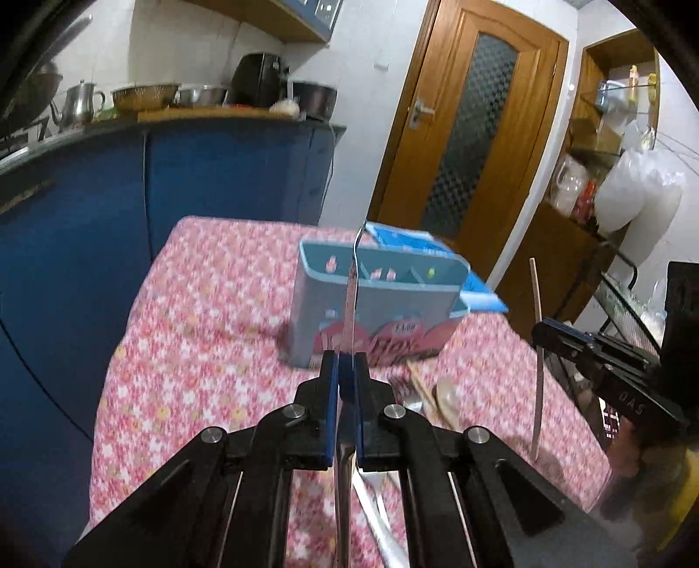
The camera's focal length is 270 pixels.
Report the point-to-point distance between the point at (210,136) and the point at (205,393). (Unit: centimetres) Format: JSON
Answer: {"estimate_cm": 59.1}
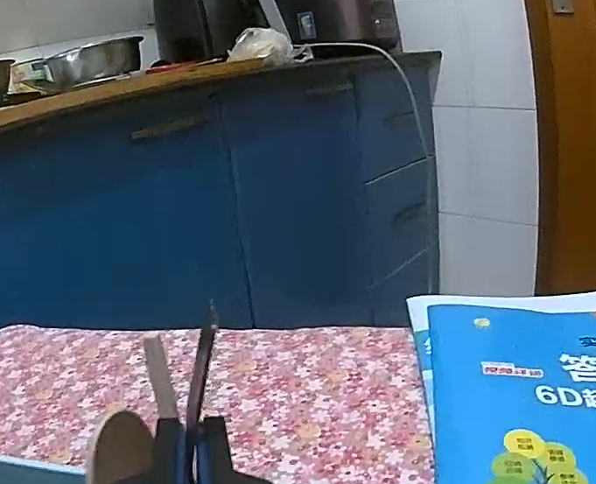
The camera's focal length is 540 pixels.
Report the point-to-point distance between the point at (492,276) and the point at (307,403). (Unit: centimetres) Format: JSON
Answer: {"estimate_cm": 124.0}
